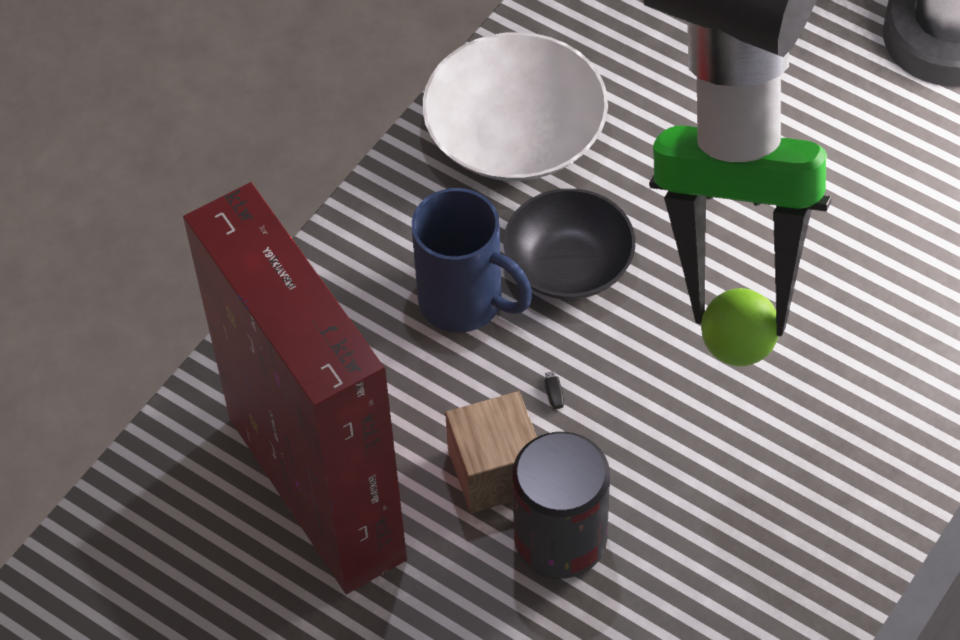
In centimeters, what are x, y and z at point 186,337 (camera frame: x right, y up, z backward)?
(-36.7, -2.2, -283.5)

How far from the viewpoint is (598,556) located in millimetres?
1781

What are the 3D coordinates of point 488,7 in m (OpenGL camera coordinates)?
(0.012, 0.429, -3.119)

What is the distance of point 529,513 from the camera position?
5.612 feet

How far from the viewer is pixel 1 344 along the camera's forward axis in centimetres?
283.7

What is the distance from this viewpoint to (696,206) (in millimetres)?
1611

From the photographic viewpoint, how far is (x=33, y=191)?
2966mm

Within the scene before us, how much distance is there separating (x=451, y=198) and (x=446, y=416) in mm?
190

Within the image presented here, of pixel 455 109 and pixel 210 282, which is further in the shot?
pixel 455 109

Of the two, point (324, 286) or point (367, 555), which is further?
point (367, 555)

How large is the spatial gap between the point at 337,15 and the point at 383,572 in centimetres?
147.0

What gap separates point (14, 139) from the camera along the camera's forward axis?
118.67 inches

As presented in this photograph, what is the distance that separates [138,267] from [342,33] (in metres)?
0.46

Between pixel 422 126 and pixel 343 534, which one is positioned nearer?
pixel 343 534

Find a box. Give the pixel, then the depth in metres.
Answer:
(300, 385), 1.551 metres

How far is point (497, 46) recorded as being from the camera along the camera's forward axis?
2037 millimetres

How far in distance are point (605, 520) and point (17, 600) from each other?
0.47 metres

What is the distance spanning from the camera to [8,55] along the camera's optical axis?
3.09 metres

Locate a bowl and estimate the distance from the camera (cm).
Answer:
[570, 242], 195.7 cm
